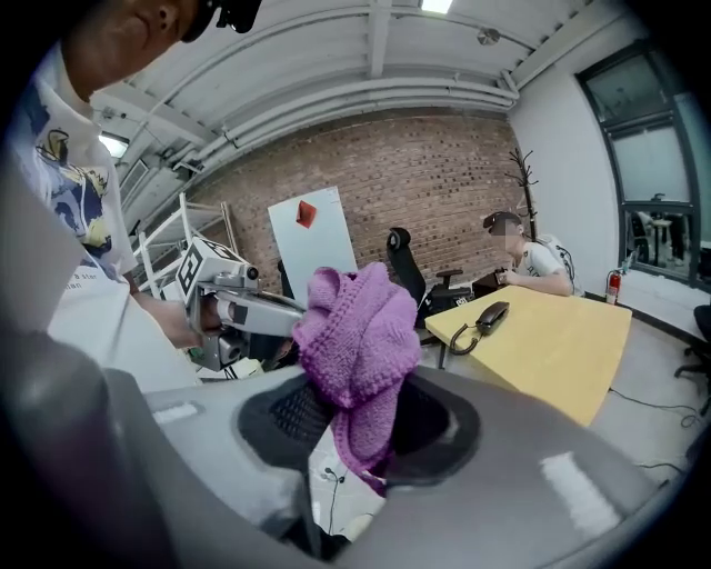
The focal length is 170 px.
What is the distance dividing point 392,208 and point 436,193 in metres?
0.517

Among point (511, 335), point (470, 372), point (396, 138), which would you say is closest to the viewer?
point (511, 335)

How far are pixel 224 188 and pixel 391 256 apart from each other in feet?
7.004

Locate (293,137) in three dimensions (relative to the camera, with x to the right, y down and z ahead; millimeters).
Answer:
(-748, -1615, 1447)

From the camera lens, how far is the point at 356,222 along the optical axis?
5.548 feet

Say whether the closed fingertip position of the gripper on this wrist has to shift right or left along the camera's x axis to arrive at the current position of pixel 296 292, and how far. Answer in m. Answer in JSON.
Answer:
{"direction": "left", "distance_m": 0.479}

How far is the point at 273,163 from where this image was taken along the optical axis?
1514 mm

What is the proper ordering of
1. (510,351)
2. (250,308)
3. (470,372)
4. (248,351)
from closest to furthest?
(250,308) < (248,351) < (510,351) < (470,372)

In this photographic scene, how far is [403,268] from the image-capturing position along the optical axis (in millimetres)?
1218

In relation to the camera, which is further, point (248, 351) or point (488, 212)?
point (488, 212)

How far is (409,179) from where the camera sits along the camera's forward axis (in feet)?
5.168

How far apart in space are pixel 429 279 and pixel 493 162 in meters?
1.723

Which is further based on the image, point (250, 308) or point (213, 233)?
point (213, 233)

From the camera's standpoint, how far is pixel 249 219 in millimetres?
1652

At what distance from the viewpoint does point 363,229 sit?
5.602ft

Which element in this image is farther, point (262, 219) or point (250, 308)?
point (262, 219)

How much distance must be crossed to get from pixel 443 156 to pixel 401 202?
772 millimetres

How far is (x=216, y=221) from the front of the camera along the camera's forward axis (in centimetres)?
160.9

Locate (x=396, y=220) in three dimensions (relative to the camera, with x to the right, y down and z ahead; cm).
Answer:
(36.9, -64.6, 168.2)

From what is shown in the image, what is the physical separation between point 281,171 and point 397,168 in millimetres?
1251

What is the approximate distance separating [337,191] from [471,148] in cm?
180.6

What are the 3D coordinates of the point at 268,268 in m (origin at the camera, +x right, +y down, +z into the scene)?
(-1.075, -0.158, 1.793)

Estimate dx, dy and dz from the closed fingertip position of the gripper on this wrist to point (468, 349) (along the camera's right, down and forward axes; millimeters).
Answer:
(311, 139, 302)

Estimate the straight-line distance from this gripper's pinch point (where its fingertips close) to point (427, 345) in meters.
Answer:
1.664

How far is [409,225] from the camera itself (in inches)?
66.56

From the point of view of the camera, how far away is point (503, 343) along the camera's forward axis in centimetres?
39.0

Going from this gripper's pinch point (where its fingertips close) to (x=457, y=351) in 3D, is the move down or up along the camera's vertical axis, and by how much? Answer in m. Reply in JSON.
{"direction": "down", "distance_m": 0.148}
